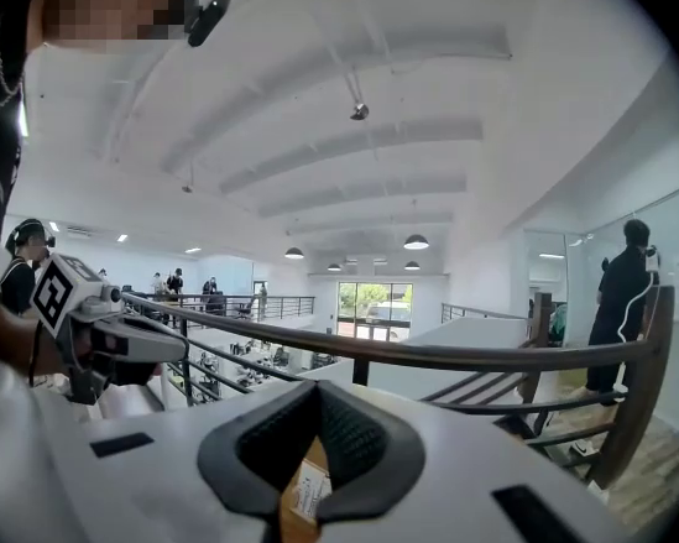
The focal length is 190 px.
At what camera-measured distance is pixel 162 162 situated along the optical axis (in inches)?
101.14

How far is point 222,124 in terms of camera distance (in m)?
2.125

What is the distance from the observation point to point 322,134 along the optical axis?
279.5 centimetres

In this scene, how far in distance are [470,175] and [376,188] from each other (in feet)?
6.781

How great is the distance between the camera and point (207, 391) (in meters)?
0.980

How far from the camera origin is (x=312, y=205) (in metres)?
4.795

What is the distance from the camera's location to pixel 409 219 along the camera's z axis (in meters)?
5.304

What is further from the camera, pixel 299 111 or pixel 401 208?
pixel 401 208

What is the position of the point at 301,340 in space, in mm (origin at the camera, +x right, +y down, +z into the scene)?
(-160, 293, 747)

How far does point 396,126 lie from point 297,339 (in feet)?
11.062

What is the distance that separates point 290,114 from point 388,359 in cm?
328.0

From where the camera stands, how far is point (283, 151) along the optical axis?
10.363 ft

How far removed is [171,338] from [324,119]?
131.86 inches

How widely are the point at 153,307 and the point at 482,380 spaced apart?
3.498m

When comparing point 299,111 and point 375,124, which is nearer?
point 299,111

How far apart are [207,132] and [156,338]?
3.685 metres

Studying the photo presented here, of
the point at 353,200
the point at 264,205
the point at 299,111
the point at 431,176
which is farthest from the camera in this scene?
the point at 264,205

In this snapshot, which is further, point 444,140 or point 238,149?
point 238,149

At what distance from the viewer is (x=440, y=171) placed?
3.494 meters

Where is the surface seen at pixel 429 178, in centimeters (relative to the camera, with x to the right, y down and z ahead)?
(199.2, -204.1, 378.2)

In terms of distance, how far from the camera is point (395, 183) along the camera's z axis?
4104 mm

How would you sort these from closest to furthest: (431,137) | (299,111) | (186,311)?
1. (186,311)
2. (299,111)
3. (431,137)

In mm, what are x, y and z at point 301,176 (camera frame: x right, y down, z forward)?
(-814, -2123, 3893)
